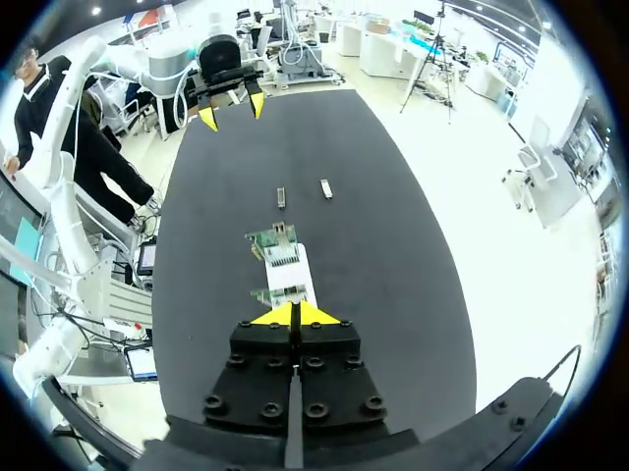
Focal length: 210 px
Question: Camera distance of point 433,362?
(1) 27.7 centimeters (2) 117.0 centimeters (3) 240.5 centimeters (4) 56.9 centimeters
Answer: 1

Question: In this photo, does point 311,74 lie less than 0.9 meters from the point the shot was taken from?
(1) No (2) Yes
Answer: 1

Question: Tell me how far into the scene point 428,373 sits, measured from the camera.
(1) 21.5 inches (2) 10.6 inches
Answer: 2

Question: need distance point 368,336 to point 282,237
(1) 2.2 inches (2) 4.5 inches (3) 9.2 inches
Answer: 3

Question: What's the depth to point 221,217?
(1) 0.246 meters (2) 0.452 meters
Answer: 2

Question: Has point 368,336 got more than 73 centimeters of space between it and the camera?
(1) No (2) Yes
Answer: 1

